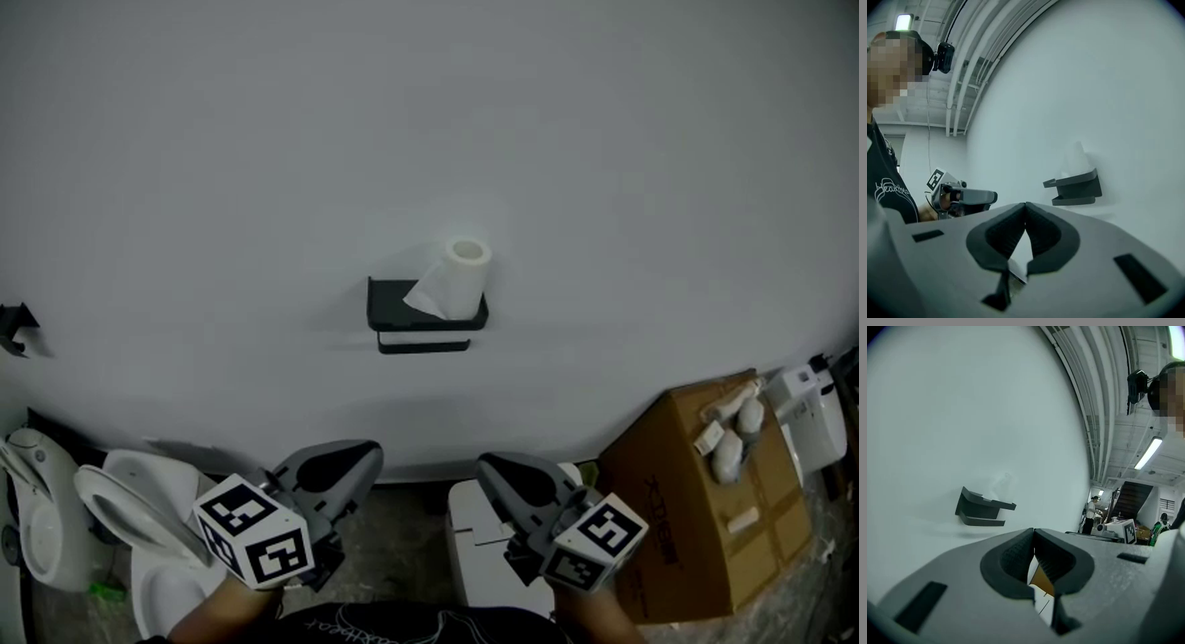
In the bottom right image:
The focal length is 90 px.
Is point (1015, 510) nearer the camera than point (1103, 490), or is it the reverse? point (1015, 510)
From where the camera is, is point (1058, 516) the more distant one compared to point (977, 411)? yes
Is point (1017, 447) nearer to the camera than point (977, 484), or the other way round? point (977, 484)
